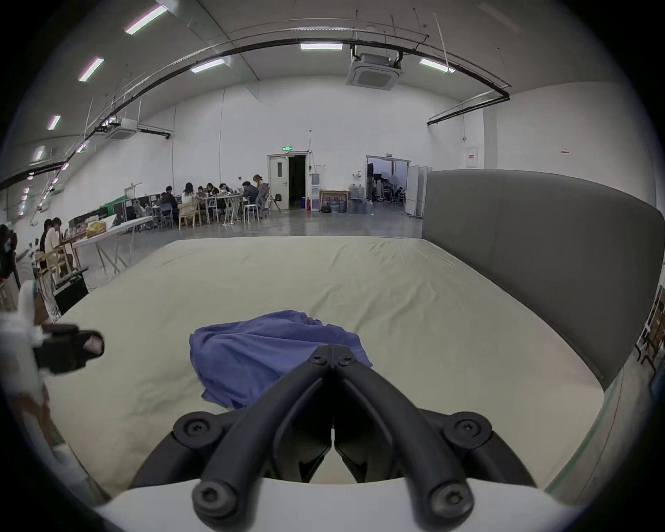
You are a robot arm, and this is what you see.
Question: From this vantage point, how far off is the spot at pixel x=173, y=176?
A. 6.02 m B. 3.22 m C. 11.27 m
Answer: A

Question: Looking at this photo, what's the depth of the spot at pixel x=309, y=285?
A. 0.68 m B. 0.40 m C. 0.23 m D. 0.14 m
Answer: A

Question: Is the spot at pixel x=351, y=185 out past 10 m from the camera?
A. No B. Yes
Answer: A

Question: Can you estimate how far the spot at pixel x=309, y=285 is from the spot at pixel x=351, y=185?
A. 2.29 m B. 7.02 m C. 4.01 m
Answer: B

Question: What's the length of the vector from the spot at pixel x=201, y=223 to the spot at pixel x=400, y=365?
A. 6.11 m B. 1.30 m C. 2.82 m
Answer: A

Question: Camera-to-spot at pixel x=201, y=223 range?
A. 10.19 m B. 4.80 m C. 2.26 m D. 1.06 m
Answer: B

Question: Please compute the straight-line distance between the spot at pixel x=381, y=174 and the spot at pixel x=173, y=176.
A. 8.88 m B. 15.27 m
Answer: A

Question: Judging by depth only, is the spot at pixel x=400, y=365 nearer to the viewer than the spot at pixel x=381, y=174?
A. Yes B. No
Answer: A

